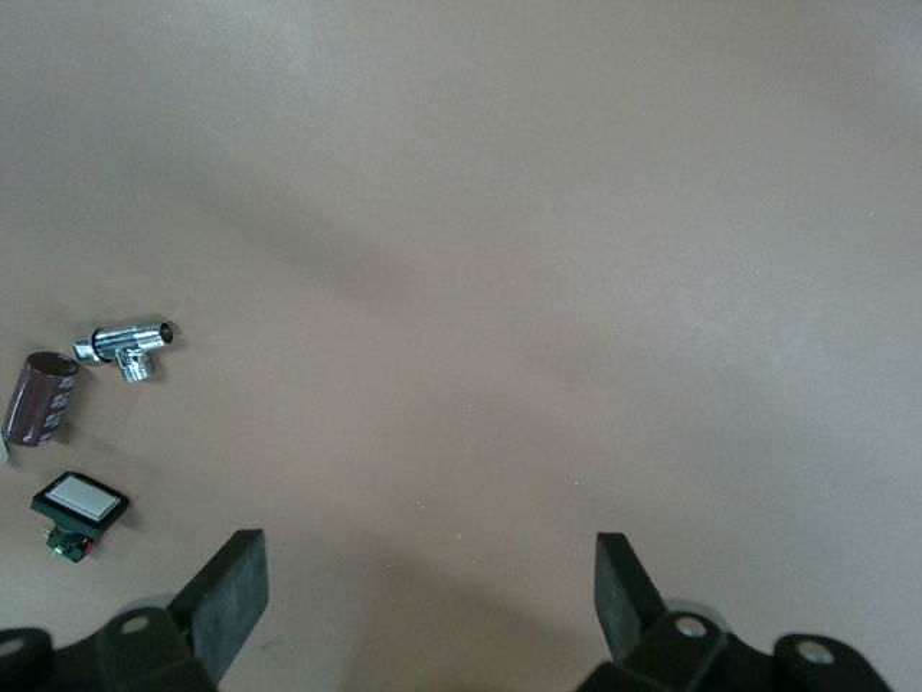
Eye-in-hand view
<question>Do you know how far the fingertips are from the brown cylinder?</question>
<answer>Around 33.6 cm</answer>
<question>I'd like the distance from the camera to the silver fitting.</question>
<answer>Around 36.5 cm</answer>
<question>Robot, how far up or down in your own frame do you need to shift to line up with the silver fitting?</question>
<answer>Up 4.8 cm</answer>
